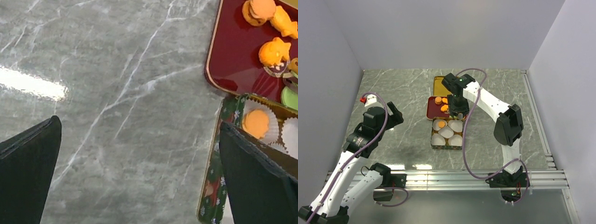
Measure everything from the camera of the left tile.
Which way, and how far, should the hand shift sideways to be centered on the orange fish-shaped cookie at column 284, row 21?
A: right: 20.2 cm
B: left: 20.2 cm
A
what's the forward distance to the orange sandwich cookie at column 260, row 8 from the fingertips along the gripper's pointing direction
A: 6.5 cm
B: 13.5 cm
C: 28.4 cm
C
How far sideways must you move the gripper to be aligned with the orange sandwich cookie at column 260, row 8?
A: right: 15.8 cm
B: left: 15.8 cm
A
